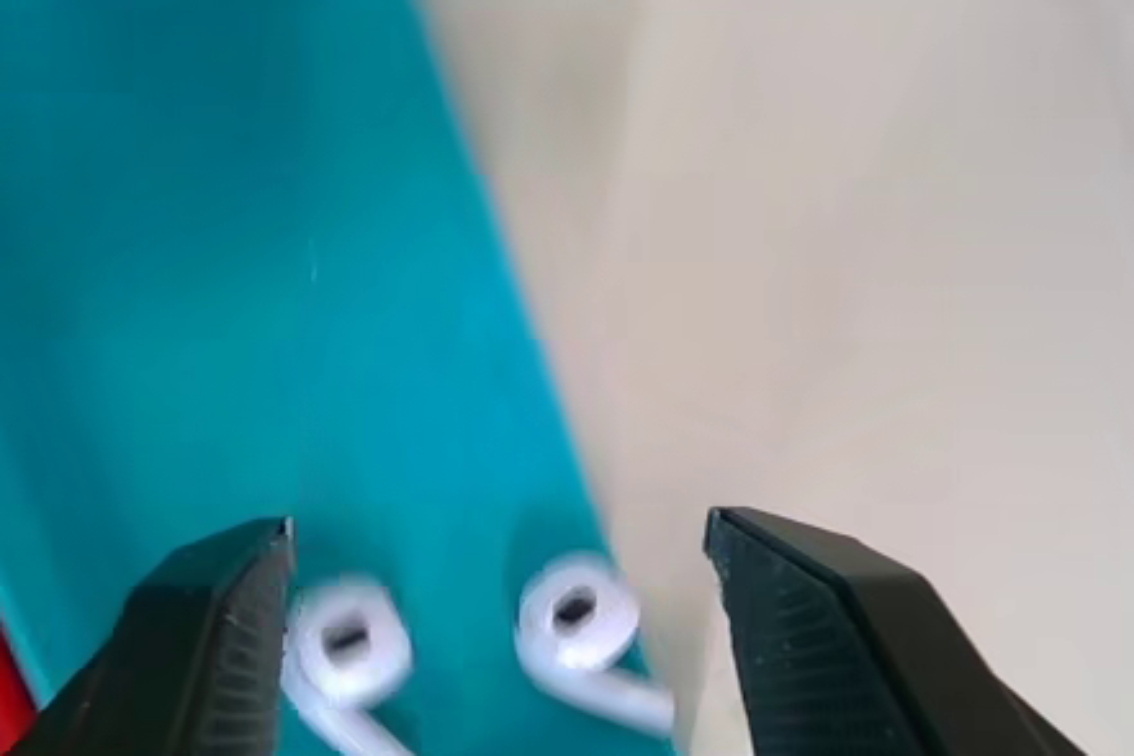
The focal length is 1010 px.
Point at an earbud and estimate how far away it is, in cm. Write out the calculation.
Position in the image: (579, 610)
Endpoints: (553, 561), (611, 720)
Size in the image = √((611 − 553)² + (720 − 561)²) = 169 px
Real size ≈ 3.1 cm
Distance = focal length × real size / size in the image = 1010 × 3.1 / 169 = 18.5 cm
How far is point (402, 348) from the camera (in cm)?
17.7
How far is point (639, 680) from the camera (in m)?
0.18
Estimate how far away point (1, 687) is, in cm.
14.9
